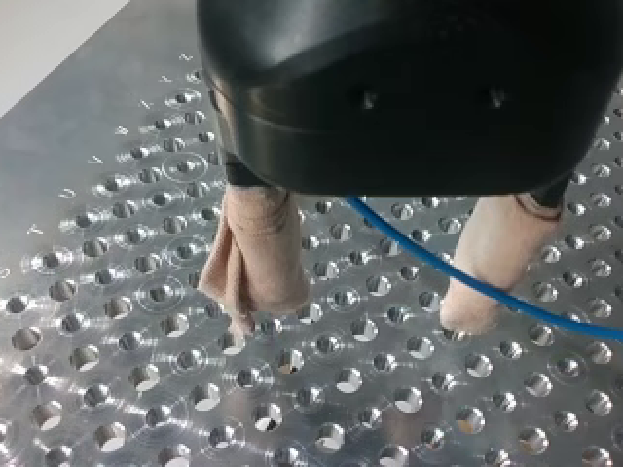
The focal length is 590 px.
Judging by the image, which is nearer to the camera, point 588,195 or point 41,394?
point 41,394

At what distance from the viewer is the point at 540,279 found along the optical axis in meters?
0.219

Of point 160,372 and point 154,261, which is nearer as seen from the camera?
point 160,372

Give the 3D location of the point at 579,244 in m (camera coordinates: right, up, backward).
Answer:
(0.109, -0.004, -0.235)

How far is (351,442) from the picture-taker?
174 mm

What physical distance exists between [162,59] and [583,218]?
0.206 meters

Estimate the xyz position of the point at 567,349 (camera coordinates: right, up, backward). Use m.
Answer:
(0.089, -0.040, -0.200)

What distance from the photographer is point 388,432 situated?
17.6 cm

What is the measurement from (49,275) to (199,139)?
86mm

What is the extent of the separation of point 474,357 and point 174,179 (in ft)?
0.438

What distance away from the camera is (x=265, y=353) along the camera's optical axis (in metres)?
0.192

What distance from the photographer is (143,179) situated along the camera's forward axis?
24.0 cm

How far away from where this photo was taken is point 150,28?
0.309m

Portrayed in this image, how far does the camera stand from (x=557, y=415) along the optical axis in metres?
0.183

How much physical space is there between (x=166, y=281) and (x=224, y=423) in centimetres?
5.7

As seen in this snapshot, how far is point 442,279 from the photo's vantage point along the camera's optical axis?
0.709 ft

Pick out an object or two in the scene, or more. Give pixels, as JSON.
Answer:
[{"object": "blue cable", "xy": [553, 318]}]

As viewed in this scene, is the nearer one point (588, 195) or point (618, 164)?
point (588, 195)
